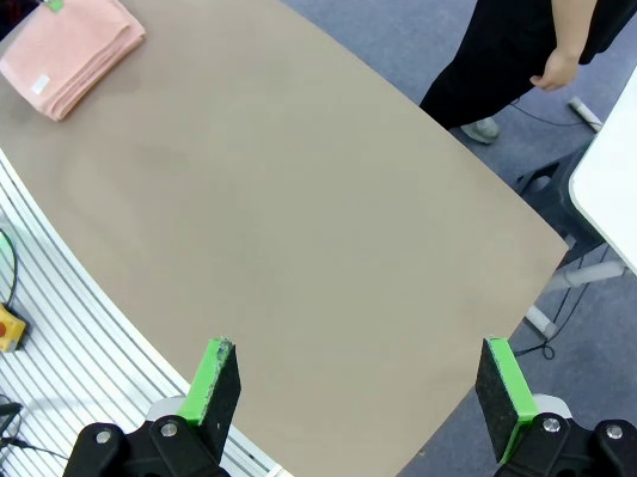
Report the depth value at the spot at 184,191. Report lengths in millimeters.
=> 681 mm
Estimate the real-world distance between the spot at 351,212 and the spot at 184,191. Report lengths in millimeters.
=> 274 mm
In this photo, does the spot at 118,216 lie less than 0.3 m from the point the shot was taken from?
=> no
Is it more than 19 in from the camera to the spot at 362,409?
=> yes
